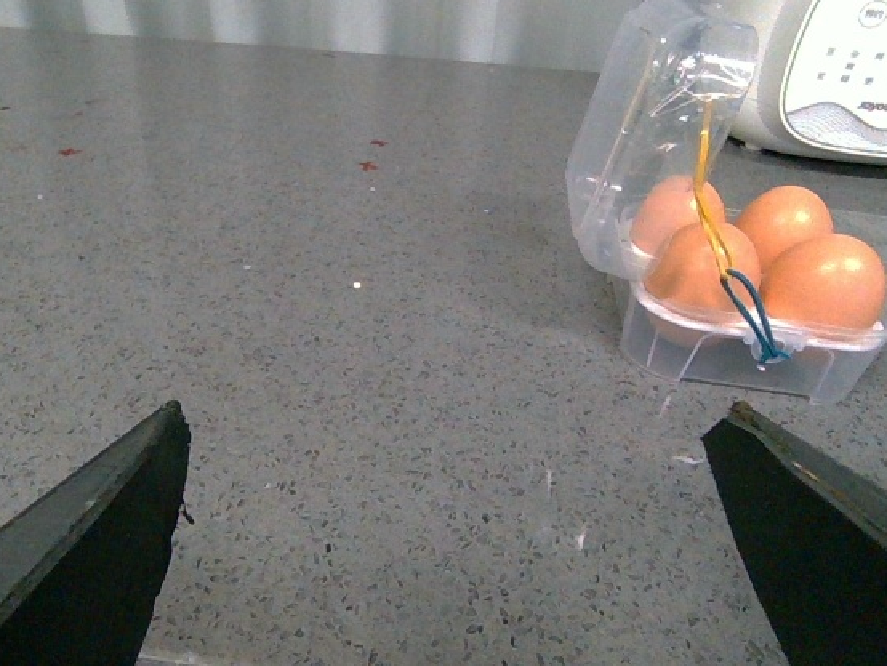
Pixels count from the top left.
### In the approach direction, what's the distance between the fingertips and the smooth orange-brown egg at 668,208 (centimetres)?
17.1

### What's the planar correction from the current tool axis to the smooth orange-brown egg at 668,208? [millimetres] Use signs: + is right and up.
+107, -34

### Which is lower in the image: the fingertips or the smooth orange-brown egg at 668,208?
the fingertips

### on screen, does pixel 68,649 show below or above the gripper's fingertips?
below

